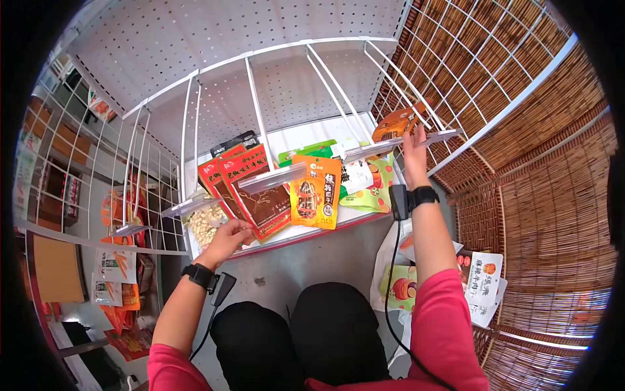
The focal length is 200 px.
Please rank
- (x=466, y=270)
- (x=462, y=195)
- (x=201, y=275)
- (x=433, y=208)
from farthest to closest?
1. (x=462, y=195)
2. (x=466, y=270)
3. (x=433, y=208)
4. (x=201, y=275)

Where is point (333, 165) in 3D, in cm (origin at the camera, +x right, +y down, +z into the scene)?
(4.0, -9.6, 54.7)

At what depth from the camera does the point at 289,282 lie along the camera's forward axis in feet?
2.191

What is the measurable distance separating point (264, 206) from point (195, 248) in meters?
0.260

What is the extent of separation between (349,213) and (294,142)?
0.275 meters

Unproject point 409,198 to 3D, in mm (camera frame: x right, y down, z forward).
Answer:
(176, -4, 360)

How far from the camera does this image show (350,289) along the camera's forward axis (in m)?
0.376

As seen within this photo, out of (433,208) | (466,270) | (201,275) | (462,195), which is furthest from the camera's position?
(462,195)

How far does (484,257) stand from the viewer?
46.8cm

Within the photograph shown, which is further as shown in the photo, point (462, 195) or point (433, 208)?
point (462, 195)

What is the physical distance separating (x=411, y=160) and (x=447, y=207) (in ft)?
1.891

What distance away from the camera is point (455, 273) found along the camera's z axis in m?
0.245

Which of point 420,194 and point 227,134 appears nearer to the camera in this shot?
point 420,194

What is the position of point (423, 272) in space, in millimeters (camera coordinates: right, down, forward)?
(180, 122, 294)

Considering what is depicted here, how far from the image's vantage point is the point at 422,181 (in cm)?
35.6

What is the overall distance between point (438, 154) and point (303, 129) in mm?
486

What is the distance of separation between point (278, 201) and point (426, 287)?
41.3cm

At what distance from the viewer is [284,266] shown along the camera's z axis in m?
0.678

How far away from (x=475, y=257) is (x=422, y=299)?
0.428 m

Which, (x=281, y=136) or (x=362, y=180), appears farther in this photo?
(x=281, y=136)

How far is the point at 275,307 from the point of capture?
0.648 meters

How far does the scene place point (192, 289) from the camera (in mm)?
266

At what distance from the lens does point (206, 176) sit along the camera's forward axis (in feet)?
1.560
